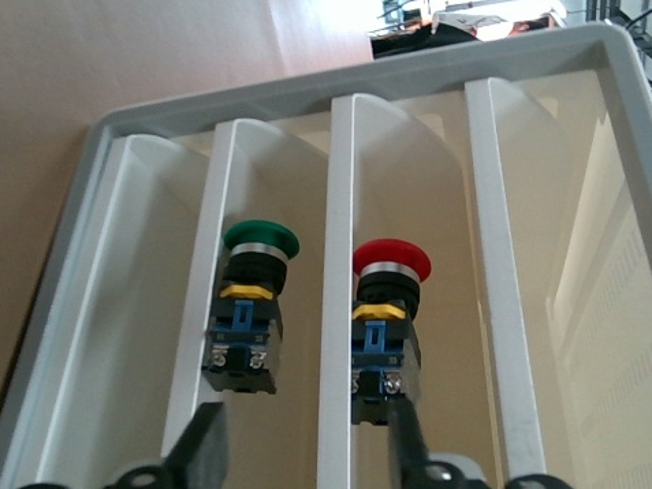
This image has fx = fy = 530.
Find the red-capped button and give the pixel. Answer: (390, 317)
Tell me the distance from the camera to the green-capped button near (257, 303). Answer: Roughly 23.9 cm.
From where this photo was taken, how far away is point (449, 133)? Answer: Roughly 29.0 cm.
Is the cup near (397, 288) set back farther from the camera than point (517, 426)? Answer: This photo doesn't show any cup.
